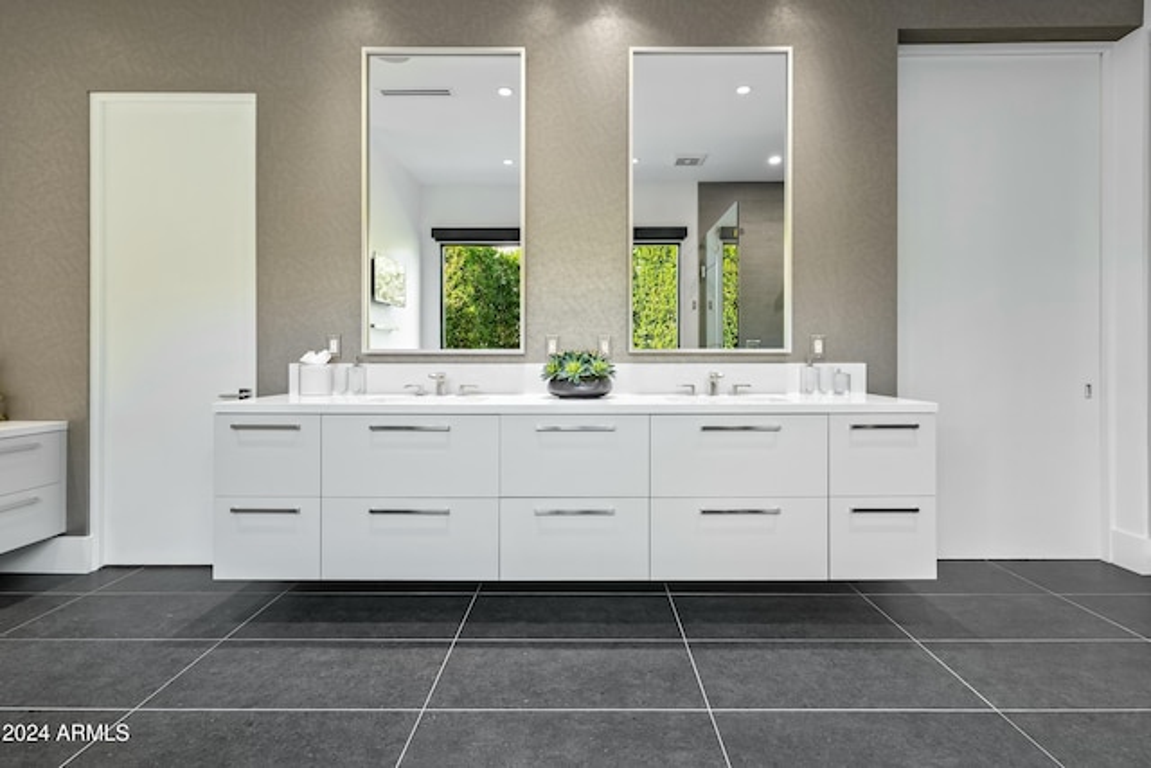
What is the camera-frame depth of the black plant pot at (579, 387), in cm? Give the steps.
Opposite edges: (547, 389), (611, 387)
Real span across the line of sight ≈ 26.3 cm
Span in the image = √((611 − 547)² + (389 − 387)²) = 64 px
Focal length ≈ 640 px
Depth = focal length × real span / span in the image = 640 × 26.3 / 64 = 263.0 cm
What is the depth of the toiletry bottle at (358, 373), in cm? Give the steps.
Opposite edges: (357, 355), (357, 395)
Real span across the line of sight ≈ 17.7 cm
Span in the image = 395 − 355 = 40 px
Depth = focal length × real span / span in the image = 640 × 17.7 / 40 = 283.2 cm
